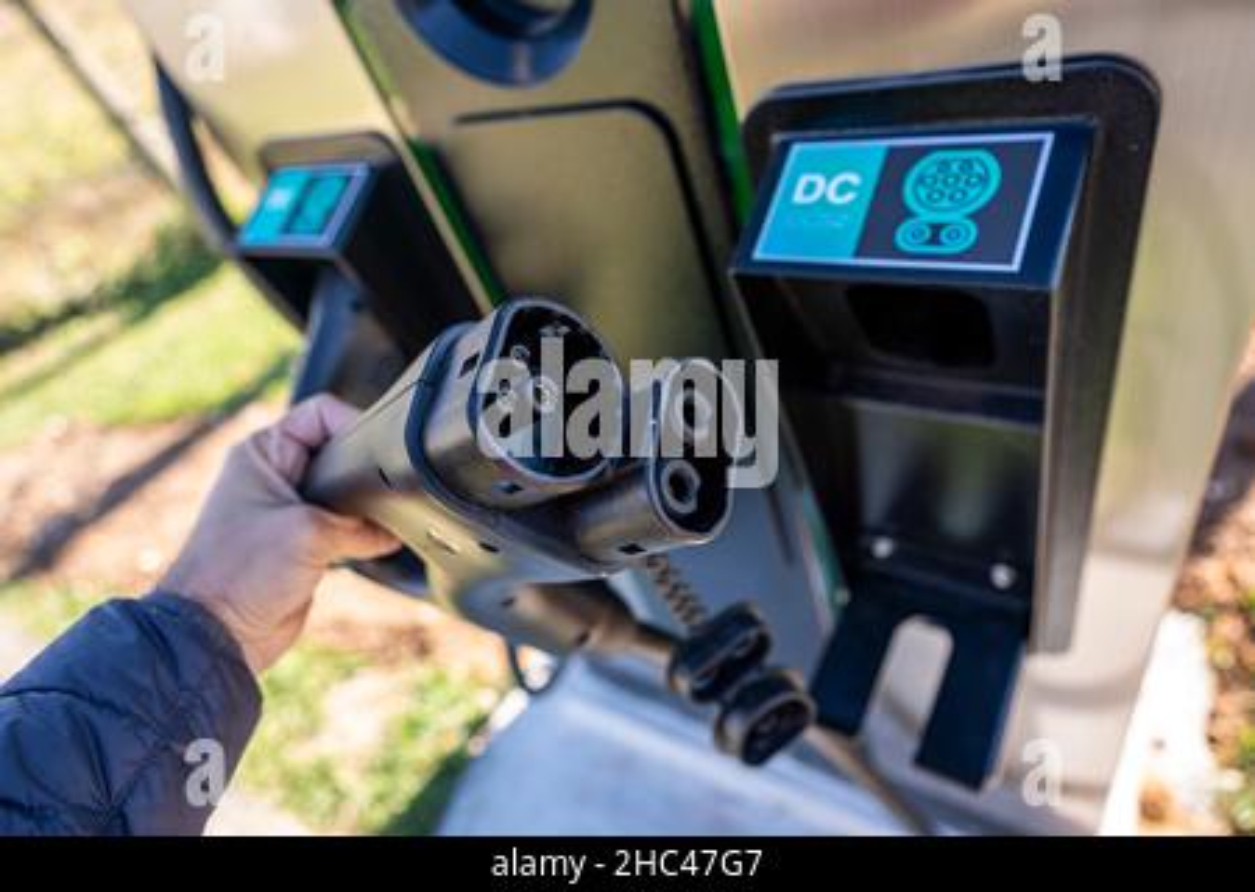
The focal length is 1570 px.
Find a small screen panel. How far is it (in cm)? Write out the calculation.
Location: (907, 202)
Opposite edges: (765, 216), (1038, 190)
Size in the image = √((1038 - 765)² + (216 - 190)²) = 274 px
True size ≈ 11.0 cm
Depth = focal length × true size / size in the image = 1570 × 11.0 / 274 = 63.0 cm
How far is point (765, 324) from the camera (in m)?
0.712
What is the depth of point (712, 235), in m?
0.772
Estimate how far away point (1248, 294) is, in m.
0.666
